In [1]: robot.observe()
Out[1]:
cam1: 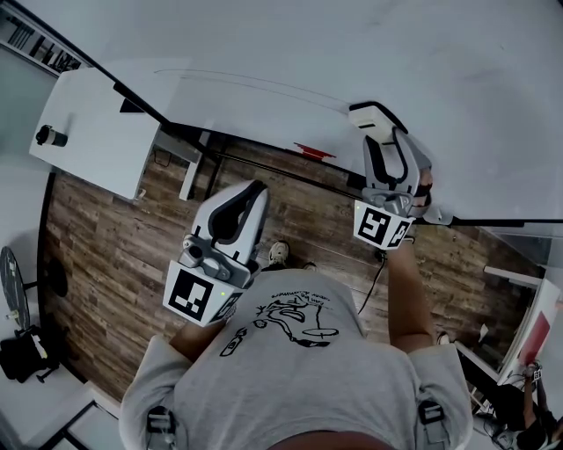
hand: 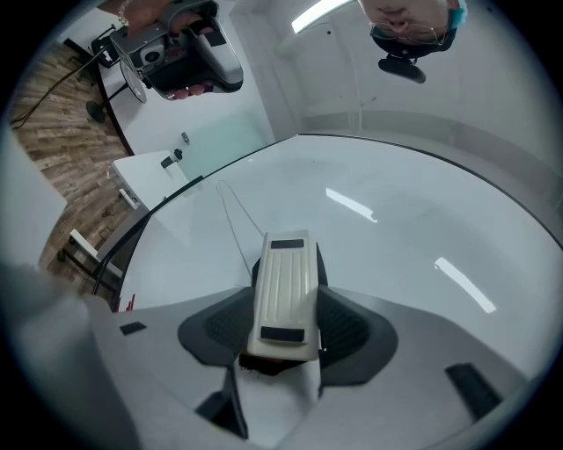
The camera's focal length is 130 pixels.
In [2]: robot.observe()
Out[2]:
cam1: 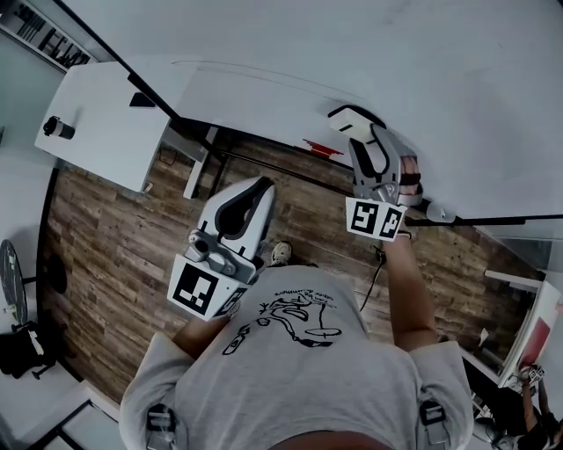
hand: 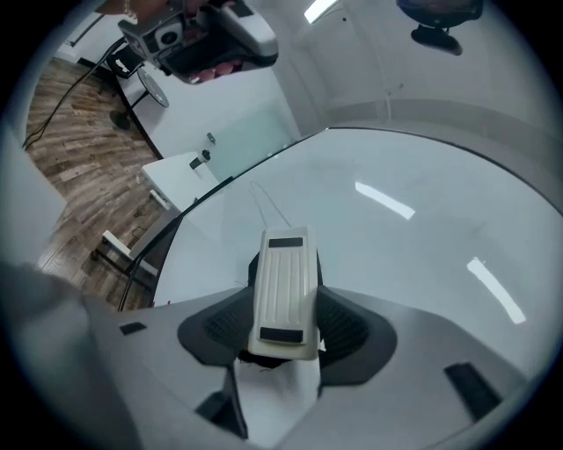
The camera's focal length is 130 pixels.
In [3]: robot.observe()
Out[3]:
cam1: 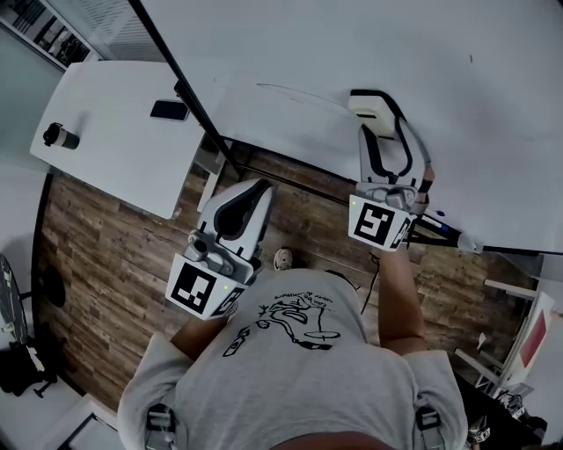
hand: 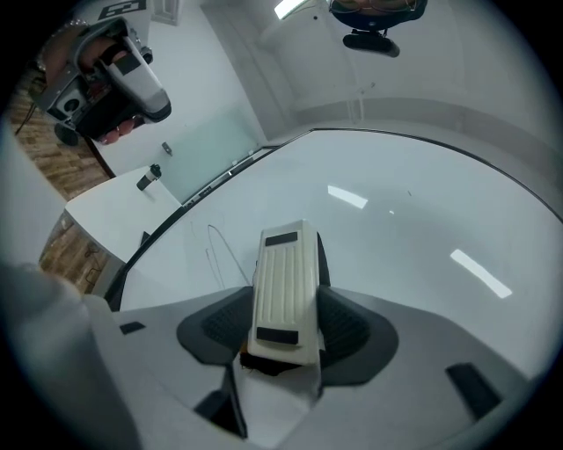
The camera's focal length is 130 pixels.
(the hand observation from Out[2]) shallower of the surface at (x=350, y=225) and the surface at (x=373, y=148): The surface at (x=350, y=225)
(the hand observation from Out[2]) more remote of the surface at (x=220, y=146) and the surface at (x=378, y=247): The surface at (x=220, y=146)
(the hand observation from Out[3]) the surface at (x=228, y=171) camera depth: 77.7in
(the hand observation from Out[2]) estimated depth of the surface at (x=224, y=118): 66.1in
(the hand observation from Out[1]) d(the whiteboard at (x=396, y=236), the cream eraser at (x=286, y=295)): 5.3in
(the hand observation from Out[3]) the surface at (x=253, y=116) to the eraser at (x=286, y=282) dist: 99.1in
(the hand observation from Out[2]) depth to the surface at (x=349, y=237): 6.3in
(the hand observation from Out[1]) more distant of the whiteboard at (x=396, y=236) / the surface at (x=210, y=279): The surface at (x=210, y=279)
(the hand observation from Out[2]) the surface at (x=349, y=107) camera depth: 67.1in
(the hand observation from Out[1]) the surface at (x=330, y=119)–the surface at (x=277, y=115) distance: 39.0in
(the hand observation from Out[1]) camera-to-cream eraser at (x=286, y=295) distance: 3.7in
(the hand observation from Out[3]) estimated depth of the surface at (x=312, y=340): 2.6in
